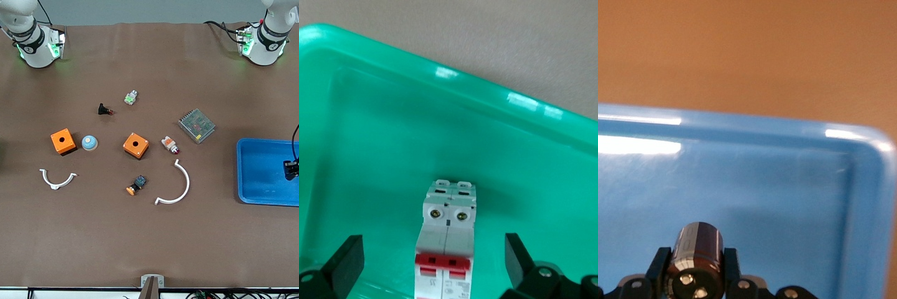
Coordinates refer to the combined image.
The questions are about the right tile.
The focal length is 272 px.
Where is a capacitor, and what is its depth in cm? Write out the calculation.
Pixel: (695, 266)
Edges: (667, 268), (722, 266)
Apparent size = √((722 - 667)² + (268 - 266)²) = 55 px
Actual size ≈ 2.7 cm
Distance = focal length × actual size / apparent size = 272 × 2.7 / 55 = 13.4 cm
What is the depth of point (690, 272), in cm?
12.7
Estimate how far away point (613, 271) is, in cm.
27.2
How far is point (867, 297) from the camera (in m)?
0.240
